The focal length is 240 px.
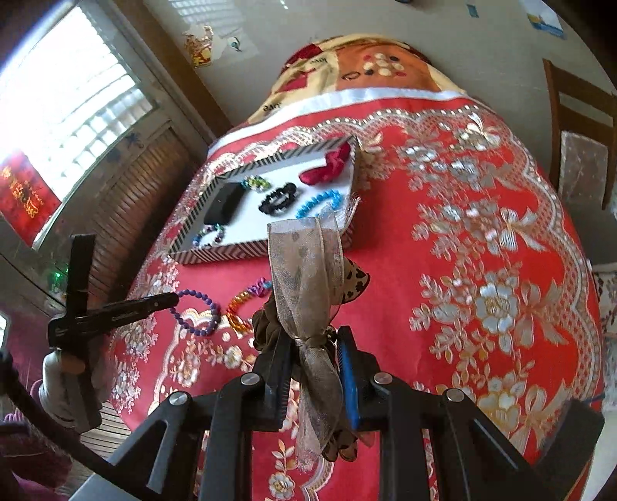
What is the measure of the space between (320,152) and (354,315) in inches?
12.45

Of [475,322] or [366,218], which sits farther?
[366,218]

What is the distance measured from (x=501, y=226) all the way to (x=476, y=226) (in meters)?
0.035

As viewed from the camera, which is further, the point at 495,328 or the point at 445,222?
the point at 445,222

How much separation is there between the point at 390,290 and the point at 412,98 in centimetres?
41.8

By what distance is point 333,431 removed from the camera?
91 mm

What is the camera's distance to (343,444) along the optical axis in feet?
0.307

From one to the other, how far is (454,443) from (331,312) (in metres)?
0.078

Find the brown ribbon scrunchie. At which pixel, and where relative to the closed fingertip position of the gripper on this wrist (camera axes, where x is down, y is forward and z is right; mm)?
[308, 278], offset (-34, -24, -2)

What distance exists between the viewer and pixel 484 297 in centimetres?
18.3

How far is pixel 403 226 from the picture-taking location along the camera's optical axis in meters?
0.264

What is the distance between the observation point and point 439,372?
0.553 feet

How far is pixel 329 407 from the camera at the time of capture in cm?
9.1

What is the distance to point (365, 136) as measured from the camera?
0.395 m

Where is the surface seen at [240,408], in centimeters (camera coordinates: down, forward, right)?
(4.2, 6.3, -2.2)

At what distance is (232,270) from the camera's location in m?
0.339

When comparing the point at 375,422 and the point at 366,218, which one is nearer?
the point at 375,422

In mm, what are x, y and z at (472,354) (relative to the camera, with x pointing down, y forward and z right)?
(71, 163, 141)
